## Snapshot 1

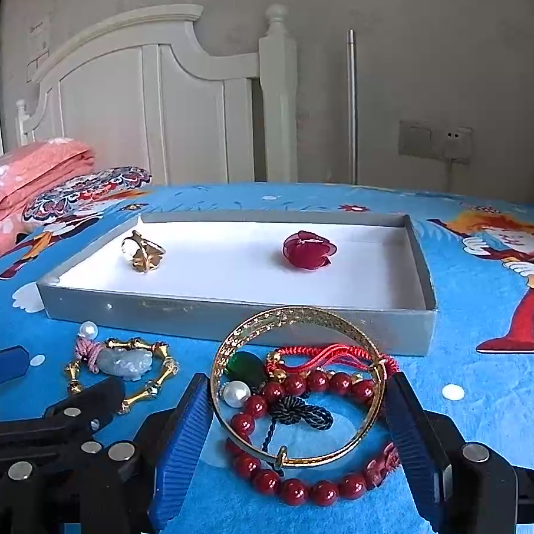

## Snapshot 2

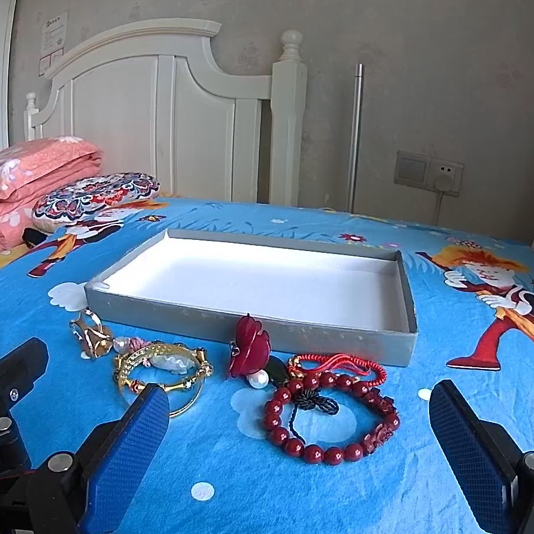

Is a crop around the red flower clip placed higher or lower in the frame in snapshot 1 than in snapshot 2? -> higher
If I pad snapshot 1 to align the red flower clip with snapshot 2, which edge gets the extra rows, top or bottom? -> top
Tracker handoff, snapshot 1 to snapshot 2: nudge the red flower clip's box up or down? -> down
